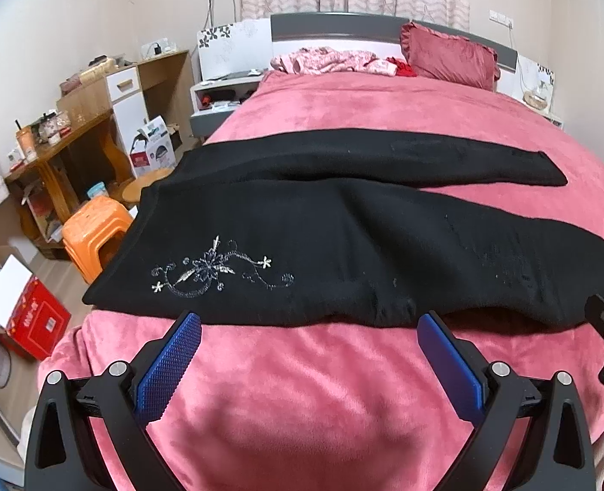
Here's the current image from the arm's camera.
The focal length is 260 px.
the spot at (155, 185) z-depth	15 in.
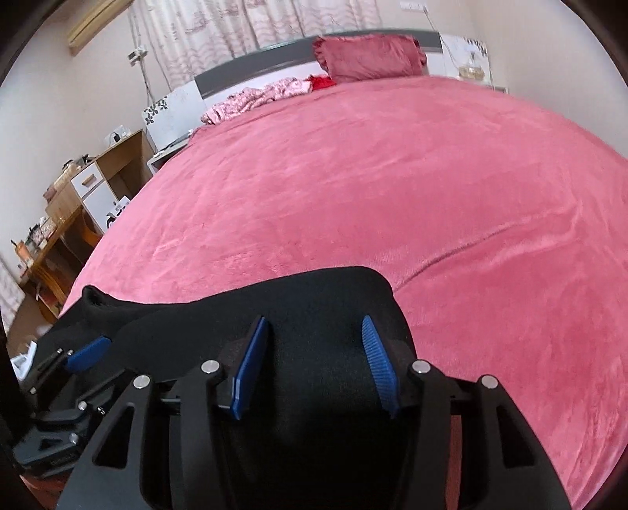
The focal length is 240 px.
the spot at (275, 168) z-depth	13 in.
